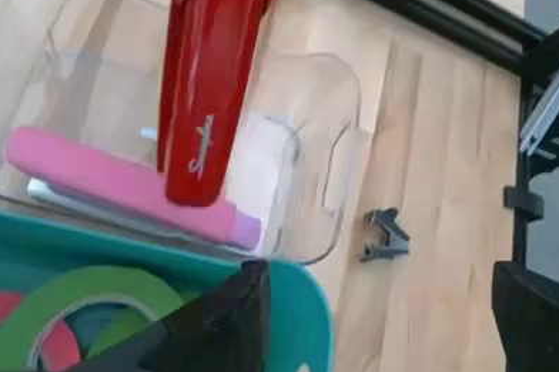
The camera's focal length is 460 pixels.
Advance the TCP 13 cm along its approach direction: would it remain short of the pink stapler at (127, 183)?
Yes
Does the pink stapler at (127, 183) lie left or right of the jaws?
The pink stapler at (127, 183)? left.
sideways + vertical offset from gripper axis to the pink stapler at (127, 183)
It's 15.1 cm to the left and 3.3 cm down in the gripper's frame.
